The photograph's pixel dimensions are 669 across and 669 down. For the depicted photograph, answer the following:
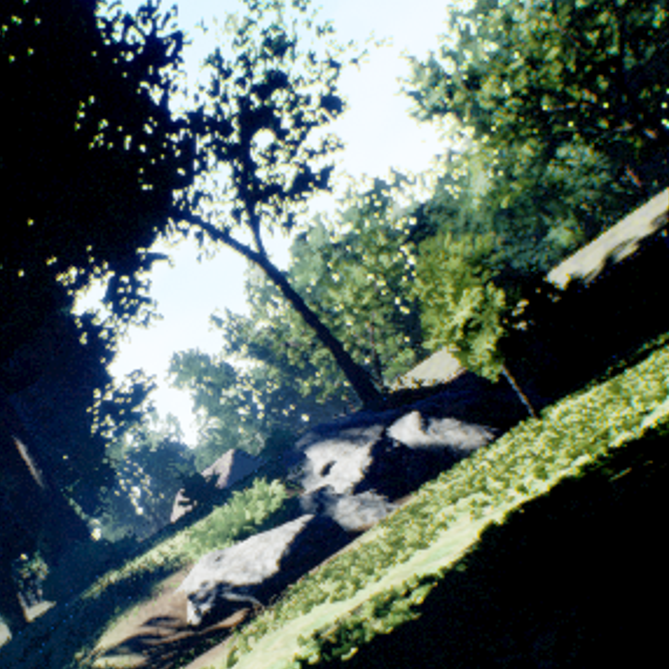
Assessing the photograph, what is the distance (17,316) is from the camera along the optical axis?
106 ft

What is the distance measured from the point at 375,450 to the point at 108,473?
112ft

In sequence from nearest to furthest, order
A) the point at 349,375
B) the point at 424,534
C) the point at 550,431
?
1. the point at 424,534
2. the point at 550,431
3. the point at 349,375

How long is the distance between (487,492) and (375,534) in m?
4.55

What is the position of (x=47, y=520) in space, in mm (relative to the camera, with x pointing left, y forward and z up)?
(12272, 30049, -7994)

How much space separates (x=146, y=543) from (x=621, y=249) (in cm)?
3349

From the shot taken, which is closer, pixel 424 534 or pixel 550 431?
pixel 424 534

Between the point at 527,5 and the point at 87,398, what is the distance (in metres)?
68.0

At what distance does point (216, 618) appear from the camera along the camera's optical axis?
532 inches

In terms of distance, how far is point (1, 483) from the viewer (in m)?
30.5

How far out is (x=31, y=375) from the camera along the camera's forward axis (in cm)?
3465

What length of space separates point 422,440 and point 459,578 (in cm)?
1519

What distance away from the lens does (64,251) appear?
123 feet

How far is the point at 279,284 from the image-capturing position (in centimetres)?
3301

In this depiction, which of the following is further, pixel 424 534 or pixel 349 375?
pixel 349 375

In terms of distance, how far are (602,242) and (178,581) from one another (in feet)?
132

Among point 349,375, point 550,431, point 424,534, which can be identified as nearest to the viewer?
point 424,534

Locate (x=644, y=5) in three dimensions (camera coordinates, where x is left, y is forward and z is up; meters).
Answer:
(-17.66, 53.64, 18.82)

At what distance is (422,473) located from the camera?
64.4 feet

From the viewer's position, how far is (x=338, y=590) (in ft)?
29.5

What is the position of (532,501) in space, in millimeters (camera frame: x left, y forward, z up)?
(-1683, 6838, -1497)

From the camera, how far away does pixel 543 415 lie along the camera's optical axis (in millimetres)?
19803
